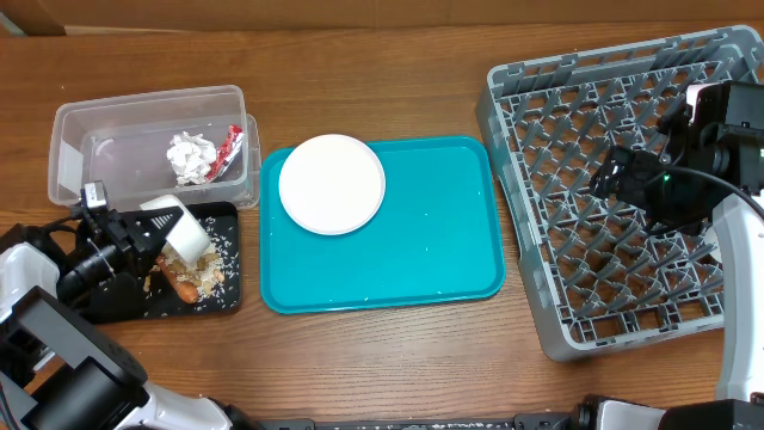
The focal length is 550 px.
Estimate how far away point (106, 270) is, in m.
0.713
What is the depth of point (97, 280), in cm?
70.9
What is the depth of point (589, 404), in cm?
71.8
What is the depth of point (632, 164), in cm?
64.5
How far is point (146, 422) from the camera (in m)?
0.526
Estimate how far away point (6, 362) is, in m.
0.469
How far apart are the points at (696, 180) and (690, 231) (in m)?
0.194
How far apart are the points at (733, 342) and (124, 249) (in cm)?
66.7
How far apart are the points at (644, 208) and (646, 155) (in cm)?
6.3
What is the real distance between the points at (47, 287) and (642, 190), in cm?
66.9
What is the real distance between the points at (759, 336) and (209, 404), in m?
0.587
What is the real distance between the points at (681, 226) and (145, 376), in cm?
61.3
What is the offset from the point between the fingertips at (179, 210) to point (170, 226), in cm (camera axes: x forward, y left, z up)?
-2.3, 0.5, -2.2
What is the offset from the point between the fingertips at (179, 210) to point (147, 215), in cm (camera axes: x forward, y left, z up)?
-2.8, 3.5, -0.7
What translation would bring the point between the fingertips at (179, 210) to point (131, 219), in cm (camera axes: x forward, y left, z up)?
-4.3, 4.9, -1.2
